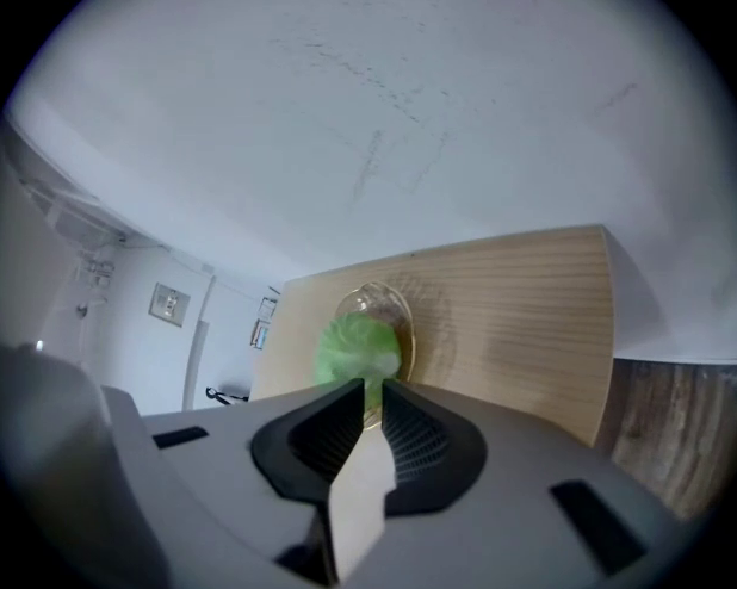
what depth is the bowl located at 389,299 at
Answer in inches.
8
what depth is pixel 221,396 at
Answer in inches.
79
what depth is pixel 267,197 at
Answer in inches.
7
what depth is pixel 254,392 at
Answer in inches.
27
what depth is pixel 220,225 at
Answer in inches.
13
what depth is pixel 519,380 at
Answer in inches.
3
